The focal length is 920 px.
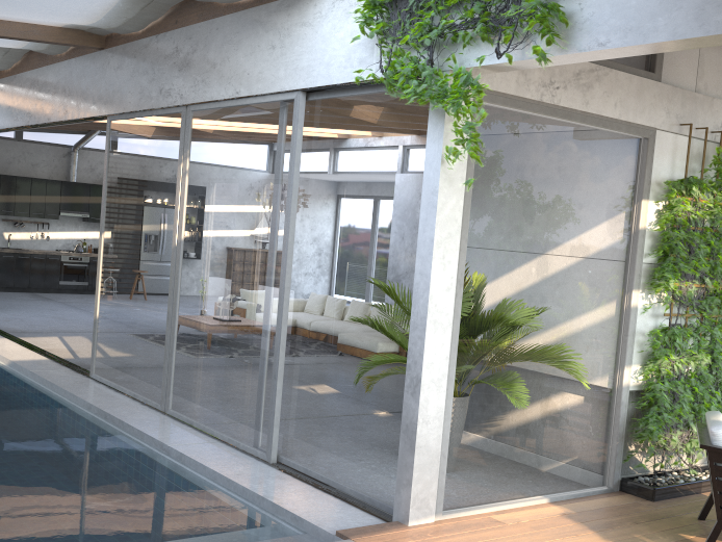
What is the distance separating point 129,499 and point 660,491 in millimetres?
3673

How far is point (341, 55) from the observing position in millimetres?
6251

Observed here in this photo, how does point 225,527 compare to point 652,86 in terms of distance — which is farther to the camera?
point 652,86

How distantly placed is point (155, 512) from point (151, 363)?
119 inches

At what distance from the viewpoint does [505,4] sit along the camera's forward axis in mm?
4897

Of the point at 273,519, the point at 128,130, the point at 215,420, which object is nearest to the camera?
the point at 273,519

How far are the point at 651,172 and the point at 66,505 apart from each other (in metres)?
4.55

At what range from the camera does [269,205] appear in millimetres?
6945

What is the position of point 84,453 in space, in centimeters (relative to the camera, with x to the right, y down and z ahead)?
(-206, 136, 690)

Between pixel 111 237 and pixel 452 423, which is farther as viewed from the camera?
pixel 111 237

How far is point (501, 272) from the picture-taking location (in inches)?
231

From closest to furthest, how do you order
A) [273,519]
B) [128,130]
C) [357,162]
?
[273,519], [357,162], [128,130]

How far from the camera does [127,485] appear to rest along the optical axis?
617cm

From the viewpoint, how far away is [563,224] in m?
6.17

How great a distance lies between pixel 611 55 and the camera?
460 cm

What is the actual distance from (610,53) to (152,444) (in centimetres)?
469

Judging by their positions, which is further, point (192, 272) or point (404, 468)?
point (192, 272)

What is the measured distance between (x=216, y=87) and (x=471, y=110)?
3.38 metres

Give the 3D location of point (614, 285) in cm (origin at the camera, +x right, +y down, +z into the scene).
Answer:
(180, 10, 654)

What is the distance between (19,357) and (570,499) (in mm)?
6891

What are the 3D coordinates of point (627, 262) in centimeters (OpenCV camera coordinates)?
(192, -6, 661)

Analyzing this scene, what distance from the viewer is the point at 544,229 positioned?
606cm

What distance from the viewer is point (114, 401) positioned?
8610mm
